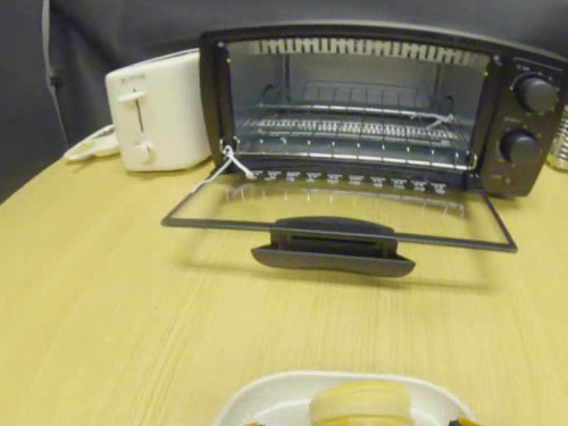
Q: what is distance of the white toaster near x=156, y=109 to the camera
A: 0.391 m, roughly.
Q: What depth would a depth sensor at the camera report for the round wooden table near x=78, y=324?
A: Somewhere near 0.241 m.
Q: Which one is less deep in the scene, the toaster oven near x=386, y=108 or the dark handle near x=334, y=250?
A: Going with the dark handle.
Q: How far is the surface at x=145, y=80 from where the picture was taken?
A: I'd estimate 0.374 m.
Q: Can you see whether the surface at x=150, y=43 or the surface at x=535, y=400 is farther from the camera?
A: It would be the surface at x=150, y=43.
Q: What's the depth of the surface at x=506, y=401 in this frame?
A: It's 0.154 m away.
